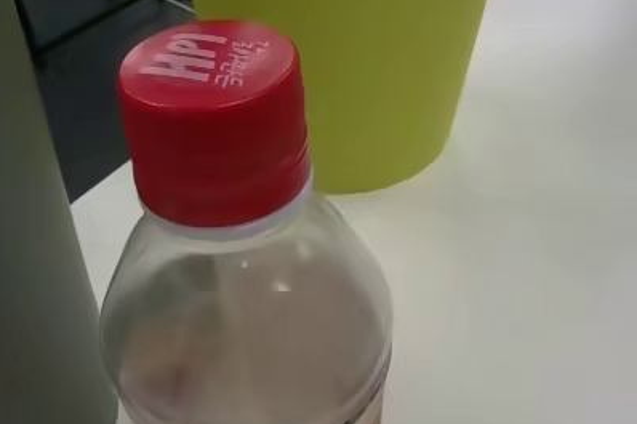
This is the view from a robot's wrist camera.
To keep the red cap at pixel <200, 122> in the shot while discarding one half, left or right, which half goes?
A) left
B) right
B) right
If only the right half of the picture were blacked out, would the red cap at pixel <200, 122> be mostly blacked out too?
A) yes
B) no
B) no
